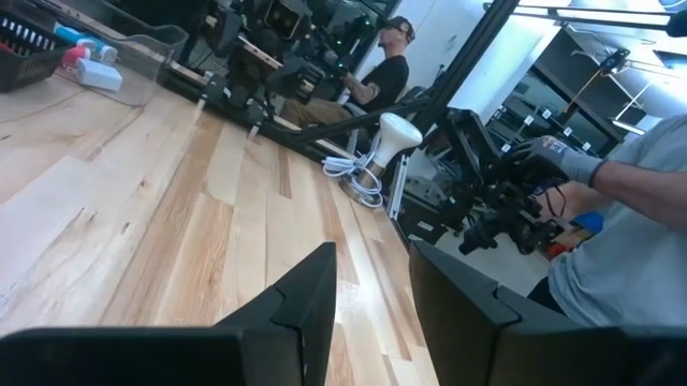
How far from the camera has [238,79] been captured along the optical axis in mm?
656

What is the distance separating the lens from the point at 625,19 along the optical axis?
276.5 centimetres

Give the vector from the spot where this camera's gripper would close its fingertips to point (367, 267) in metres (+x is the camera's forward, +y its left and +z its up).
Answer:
(0.393, -0.021, -0.084)

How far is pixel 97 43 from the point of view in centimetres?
44.4

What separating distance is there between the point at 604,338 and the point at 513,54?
5245mm

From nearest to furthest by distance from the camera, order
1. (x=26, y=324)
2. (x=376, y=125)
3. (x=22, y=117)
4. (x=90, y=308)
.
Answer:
(x=26, y=324)
(x=90, y=308)
(x=22, y=117)
(x=376, y=125)

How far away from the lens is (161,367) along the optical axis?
0.117ft

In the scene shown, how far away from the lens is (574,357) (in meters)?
0.04

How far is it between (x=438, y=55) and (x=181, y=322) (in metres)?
4.82

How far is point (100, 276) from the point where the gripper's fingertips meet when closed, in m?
0.25

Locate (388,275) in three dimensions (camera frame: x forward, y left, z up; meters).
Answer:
(0.517, -0.063, -0.117)

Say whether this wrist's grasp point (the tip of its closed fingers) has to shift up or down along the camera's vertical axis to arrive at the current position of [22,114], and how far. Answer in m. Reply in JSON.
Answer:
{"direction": "up", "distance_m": 0.105}

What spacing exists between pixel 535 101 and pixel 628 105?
1.18m

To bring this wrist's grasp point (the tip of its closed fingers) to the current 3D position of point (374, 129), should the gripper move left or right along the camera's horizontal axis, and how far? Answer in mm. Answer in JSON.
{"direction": "right", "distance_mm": 51}

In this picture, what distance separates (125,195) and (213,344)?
377 mm

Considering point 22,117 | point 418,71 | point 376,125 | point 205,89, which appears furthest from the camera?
point 418,71

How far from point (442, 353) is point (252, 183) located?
0.47 metres

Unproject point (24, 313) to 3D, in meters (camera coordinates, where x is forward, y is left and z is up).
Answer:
(0.214, 0.200, -0.073)

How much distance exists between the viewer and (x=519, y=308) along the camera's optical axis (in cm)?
6.4

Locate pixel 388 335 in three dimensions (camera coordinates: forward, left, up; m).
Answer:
(0.400, -0.049, -0.160)

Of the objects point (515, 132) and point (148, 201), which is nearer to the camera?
point (148, 201)

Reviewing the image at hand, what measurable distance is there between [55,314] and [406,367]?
313mm

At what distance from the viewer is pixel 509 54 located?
4.45 metres

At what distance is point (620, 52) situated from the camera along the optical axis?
4.43m

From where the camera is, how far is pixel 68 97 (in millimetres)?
432

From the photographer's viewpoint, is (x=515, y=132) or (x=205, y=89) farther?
(x=515, y=132)
